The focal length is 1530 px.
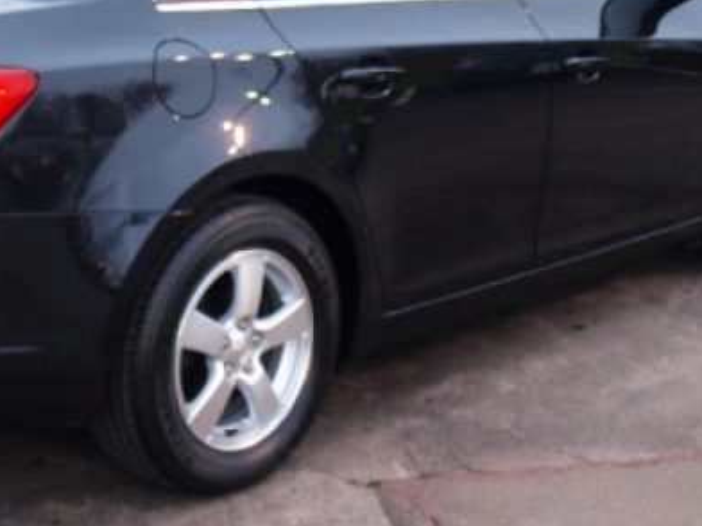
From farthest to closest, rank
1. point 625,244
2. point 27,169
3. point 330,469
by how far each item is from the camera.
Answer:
point 625,244, point 330,469, point 27,169

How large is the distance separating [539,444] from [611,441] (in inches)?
7.6

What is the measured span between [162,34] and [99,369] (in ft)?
2.47

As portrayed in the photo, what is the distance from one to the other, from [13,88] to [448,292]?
1540 millimetres

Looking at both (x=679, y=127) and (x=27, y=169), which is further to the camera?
(x=679, y=127)

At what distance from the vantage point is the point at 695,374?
182 inches

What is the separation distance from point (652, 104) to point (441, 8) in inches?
40.0

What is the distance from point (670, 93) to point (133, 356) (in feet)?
7.49

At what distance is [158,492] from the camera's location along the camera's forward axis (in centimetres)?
366

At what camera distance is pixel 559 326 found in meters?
4.99

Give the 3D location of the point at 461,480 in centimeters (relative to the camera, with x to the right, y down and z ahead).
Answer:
(27, 53, 381)

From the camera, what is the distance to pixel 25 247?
312 centimetres

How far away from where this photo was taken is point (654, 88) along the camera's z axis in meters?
4.82

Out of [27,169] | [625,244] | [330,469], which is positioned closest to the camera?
[27,169]

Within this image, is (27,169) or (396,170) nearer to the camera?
(27,169)

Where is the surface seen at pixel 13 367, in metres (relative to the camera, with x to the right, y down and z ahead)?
(-0.71, 0.22, 3.18)

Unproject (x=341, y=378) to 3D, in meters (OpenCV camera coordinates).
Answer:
(-0.03, 0.33, 4.47)

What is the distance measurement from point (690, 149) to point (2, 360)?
2.70 meters

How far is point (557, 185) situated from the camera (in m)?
4.49

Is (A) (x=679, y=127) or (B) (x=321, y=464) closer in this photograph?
(B) (x=321, y=464)

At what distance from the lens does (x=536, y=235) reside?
4473 millimetres

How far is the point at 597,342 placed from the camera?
15.9 ft

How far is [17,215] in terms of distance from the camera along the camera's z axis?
3.10 meters
